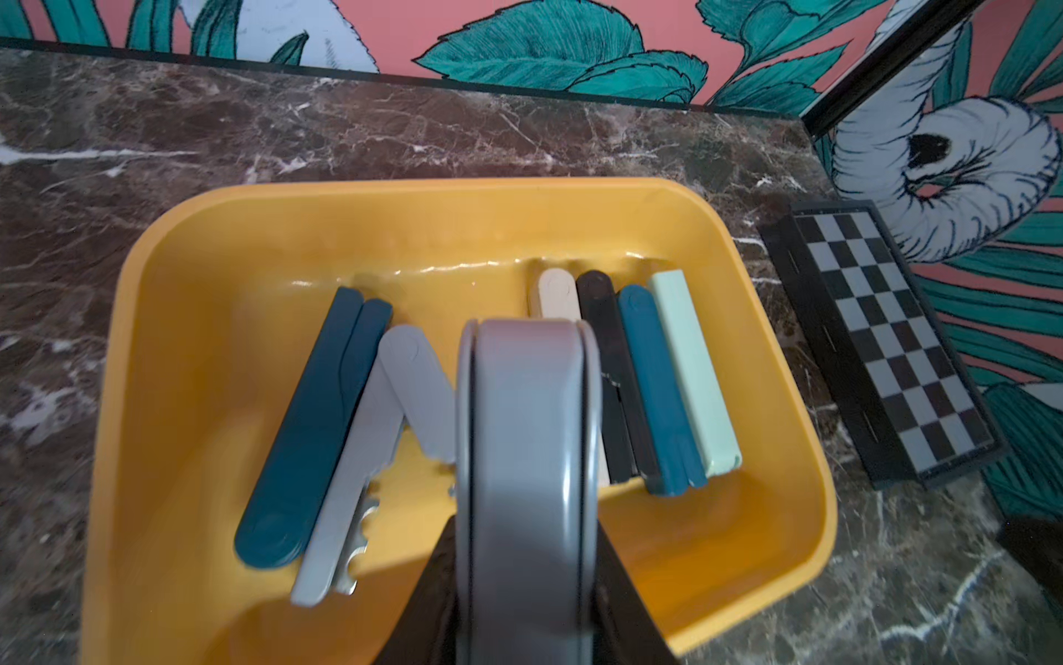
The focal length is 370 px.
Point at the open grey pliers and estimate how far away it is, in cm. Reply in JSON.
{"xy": [356, 460], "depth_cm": 20.3}
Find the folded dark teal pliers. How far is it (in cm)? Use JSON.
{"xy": [313, 426], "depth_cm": 20.0}
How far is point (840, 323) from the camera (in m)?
0.330
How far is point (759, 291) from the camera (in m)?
0.370
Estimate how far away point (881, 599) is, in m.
0.289
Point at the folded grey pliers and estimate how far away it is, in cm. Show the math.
Location: (529, 438)
Opposite edges: (457, 490), (597, 493)
Apparent size = sqrt((597 - 457)**2 + (493 - 490)**2) = 140 px
True size ~ 2.6 cm
Distance from the camera = focal length * true size / apparent size = 370 * 2.6 / 140 = 6.9 cm
